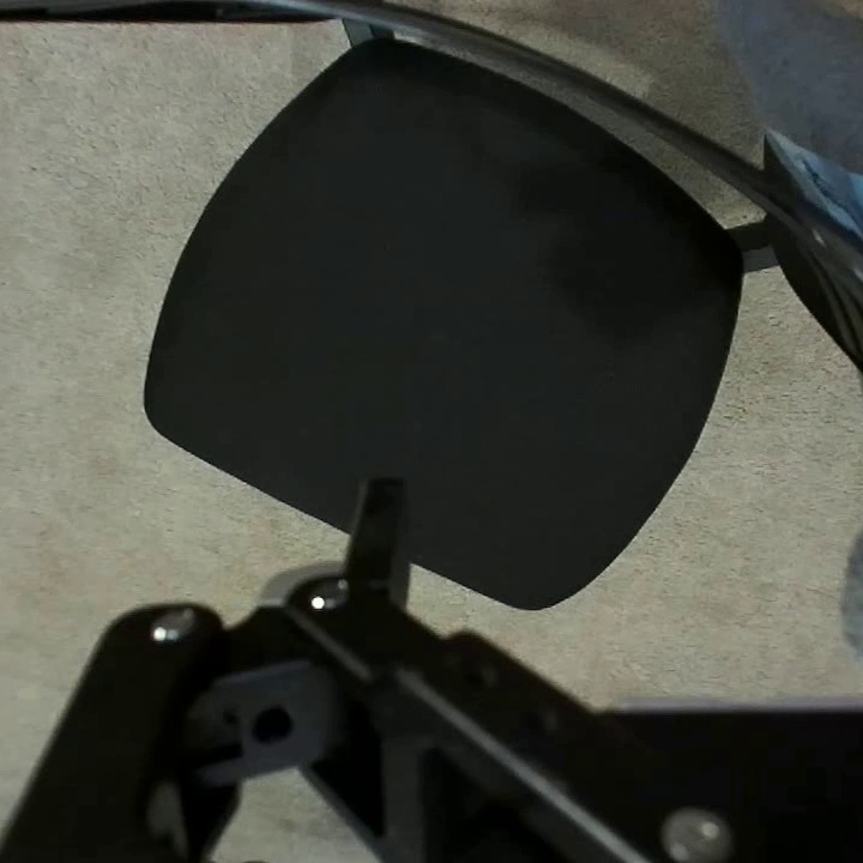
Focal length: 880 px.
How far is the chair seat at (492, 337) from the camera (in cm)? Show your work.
Physical span: about 42.6 cm
Edge pixels: (212, 198), (695, 439)
Apparent span = sqrt((695 - 212)^2 + (439 - 198)^2) = 540 px
Depth = focal length * physical span / apparent span = 880 * 42.6 / 540 = 69.4 cm
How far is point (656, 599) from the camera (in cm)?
145.2
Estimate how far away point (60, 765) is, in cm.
8.5
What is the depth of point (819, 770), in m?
0.088
